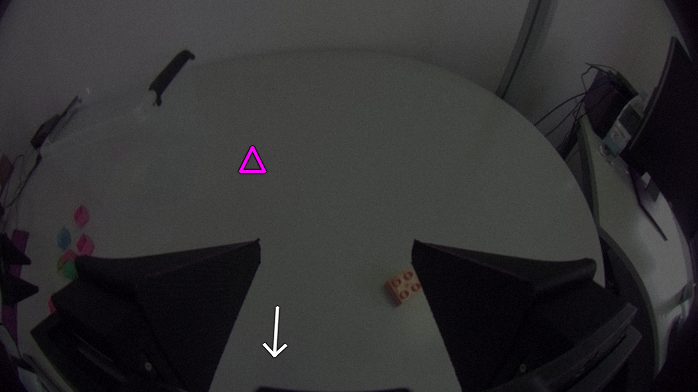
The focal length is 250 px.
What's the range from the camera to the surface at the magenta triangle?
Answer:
37.6 cm
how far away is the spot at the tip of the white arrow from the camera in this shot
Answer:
21.2 cm
